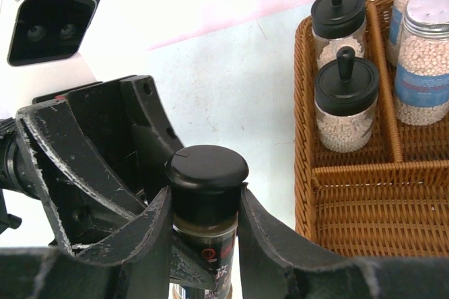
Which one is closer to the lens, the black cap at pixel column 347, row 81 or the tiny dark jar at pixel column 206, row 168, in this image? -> the tiny dark jar
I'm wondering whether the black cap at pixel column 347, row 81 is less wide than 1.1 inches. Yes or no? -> no
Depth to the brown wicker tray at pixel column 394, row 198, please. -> approx. 33 centimeters
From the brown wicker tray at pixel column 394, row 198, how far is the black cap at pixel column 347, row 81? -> approx. 15 centimeters
